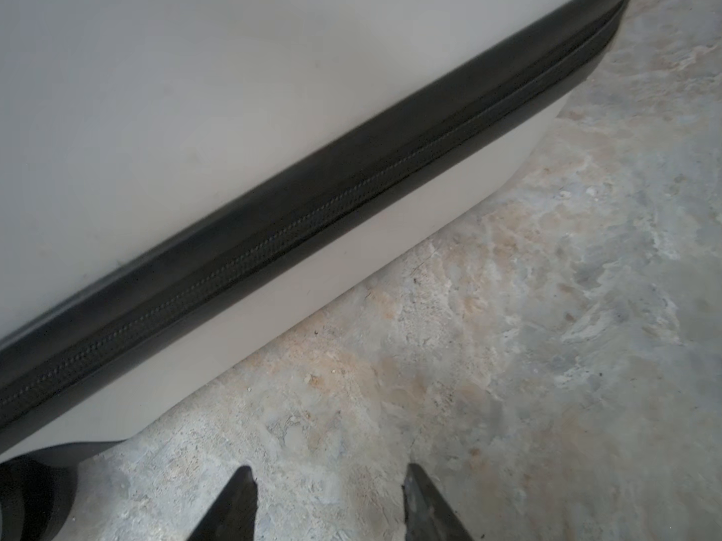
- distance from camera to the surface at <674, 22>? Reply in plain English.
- It's roughly 0.316 m from the lens.
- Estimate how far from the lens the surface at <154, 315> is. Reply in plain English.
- The surface at <154, 315> sits about 0.085 m away.
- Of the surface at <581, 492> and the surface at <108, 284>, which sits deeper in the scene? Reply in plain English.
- The farther one is the surface at <581, 492>.
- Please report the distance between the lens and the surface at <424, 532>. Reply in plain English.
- It's about 0.069 m away.
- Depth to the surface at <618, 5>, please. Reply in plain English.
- Roughly 0.133 m from the viewpoint.
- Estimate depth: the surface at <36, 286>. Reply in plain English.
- 0.066 m, roughly.
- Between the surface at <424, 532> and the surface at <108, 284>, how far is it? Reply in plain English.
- That's roughly 0.087 m.
